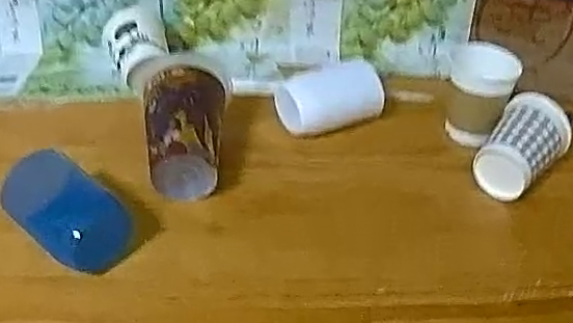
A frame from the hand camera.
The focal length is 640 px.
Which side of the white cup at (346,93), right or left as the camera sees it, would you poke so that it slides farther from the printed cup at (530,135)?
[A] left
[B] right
B
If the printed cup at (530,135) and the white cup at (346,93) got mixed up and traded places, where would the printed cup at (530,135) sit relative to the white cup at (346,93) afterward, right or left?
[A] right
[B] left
B
